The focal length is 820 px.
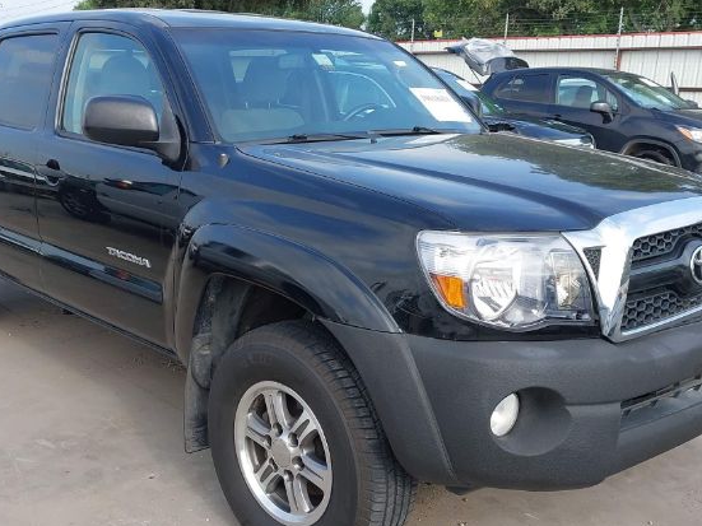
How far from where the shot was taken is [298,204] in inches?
101

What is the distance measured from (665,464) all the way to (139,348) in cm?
295

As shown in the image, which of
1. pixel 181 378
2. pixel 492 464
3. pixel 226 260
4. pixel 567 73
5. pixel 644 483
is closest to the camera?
pixel 492 464

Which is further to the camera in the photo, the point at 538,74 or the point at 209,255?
the point at 538,74

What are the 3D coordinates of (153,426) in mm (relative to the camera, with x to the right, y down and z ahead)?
(-930, 768, 3835)

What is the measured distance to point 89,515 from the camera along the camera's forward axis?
3052mm

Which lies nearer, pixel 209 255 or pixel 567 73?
pixel 209 255

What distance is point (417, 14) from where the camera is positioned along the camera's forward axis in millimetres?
71224

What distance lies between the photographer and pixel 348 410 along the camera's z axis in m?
2.38

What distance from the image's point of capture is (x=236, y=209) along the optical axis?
2742 millimetres

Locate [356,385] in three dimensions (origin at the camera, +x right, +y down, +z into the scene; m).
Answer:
(0.01, 0.36, 2.41)

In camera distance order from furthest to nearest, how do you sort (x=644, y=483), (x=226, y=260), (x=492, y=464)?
(x=644, y=483) → (x=226, y=260) → (x=492, y=464)

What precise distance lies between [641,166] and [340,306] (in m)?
1.50

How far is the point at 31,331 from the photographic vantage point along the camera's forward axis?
5.15 metres

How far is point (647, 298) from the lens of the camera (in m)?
2.46

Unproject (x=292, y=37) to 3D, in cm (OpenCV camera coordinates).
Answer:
(-26, -100, 366)

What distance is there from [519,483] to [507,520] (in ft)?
2.91

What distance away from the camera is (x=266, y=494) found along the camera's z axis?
2.80 meters

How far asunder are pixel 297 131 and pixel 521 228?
4.06ft

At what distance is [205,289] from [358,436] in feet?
2.77

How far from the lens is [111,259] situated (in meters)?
3.38

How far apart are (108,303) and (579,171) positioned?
199cm

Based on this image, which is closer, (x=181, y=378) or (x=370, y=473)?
(x=370, y=473)
